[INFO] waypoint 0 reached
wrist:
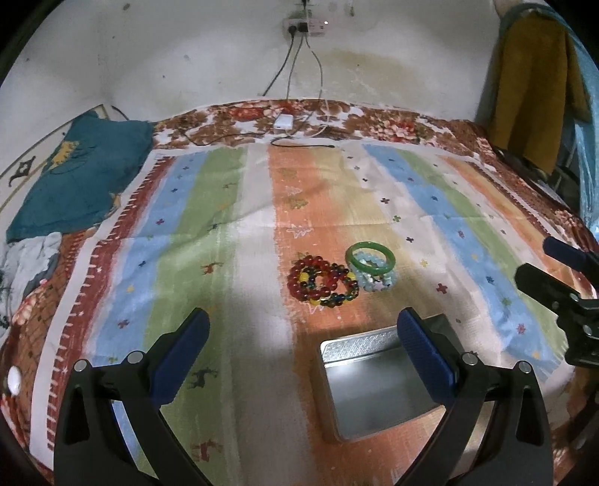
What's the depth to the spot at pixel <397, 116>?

Roughly 897 mm

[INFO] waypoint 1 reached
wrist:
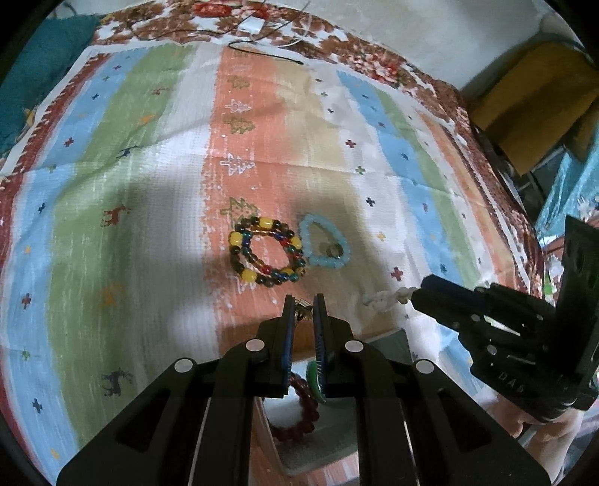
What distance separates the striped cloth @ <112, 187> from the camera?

Roughly 183 mm

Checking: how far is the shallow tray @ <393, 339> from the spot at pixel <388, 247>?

Roughly 155 mm

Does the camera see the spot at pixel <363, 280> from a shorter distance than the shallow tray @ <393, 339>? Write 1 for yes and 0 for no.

0

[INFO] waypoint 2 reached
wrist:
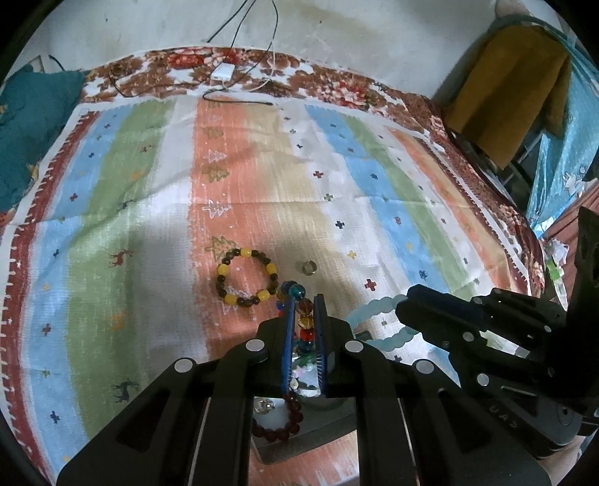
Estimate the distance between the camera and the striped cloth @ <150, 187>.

Roughly 289 mm

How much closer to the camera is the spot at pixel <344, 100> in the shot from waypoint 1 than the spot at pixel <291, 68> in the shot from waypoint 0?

335 mm

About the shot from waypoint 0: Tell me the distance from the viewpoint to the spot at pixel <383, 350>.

Roughly 233 mm

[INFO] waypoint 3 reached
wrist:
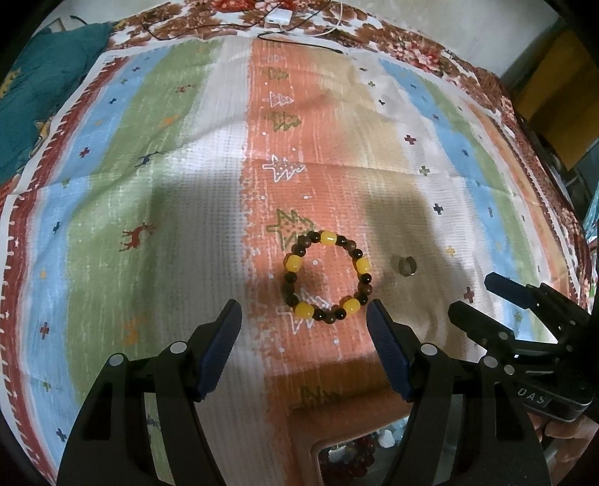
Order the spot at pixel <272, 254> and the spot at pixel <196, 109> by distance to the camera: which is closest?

The spot at pixel <272, 254>

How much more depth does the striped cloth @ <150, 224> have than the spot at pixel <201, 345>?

Roughly 93 mm

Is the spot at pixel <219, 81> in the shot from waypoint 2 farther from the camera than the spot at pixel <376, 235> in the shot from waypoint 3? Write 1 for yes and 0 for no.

1

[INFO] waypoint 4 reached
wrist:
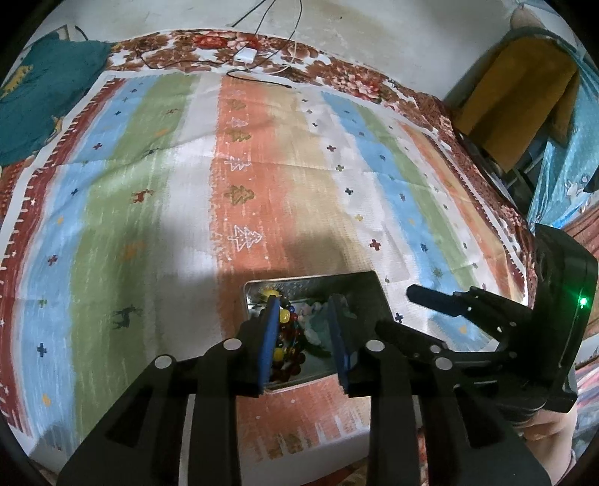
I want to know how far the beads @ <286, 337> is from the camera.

Roughly 223 mm

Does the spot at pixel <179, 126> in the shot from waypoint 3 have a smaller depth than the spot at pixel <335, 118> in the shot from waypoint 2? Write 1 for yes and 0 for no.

1

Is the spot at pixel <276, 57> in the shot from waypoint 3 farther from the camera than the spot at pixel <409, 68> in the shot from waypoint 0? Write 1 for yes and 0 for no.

0

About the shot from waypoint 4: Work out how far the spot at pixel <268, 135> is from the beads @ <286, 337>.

Roughly 353 mm

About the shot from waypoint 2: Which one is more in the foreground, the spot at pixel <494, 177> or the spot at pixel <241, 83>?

The spot at pixel <241, 83>

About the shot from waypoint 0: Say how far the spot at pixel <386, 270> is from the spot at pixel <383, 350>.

Roughly 130 mm

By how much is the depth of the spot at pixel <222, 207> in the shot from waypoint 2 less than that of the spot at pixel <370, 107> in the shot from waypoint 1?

157 mm

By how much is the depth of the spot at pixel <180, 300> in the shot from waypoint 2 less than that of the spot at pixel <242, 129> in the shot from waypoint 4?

148 mm

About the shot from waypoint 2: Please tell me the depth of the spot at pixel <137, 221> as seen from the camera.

Roughly 257 mm

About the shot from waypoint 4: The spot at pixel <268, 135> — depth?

Roughly 395 mm

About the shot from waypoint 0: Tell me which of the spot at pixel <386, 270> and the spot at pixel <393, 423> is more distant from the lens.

The spot at pixel <386, 270>

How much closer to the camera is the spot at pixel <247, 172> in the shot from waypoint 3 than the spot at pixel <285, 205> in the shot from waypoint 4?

115 mm

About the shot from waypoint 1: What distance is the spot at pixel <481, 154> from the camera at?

Roughly 805 mm

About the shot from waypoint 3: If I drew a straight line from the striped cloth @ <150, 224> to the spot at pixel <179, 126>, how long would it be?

Roughly 128 mm

